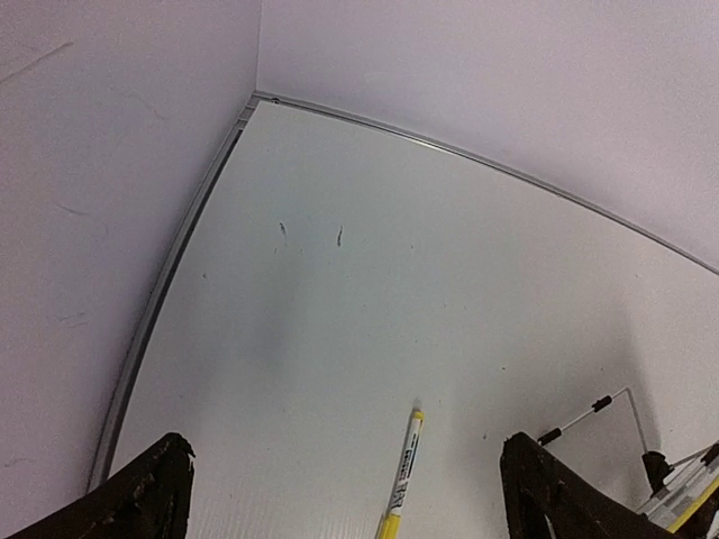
<question>Determine whether point (625, 428) is located at a distance greater than 30cm from the camera.</question>
<answer>yes</answer>
<question>Depth of point (531, 206) from the viewer? A rough figure will do. Tell me briefly.</question>
<answer>Roughly 51cm.</answer>
<question>From where the camera stands, is point (585, 58) or point (267, 63) closer? Tell me briefly.</question>
<answer>I'd say point (585, 58).</answer>
